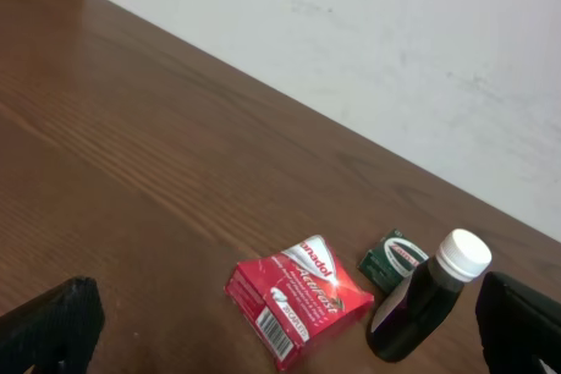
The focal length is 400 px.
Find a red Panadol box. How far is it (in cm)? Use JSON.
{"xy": [292, 289], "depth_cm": 27.2}
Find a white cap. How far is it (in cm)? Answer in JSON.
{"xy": [463, 256], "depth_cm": 25.6}
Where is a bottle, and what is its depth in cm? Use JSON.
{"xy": [417, 306], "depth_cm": 27.4}
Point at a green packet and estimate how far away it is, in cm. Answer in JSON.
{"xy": [395, 257], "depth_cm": 36.3}
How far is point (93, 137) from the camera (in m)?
0.382
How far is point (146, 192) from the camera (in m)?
0.350
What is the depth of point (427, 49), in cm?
54.5
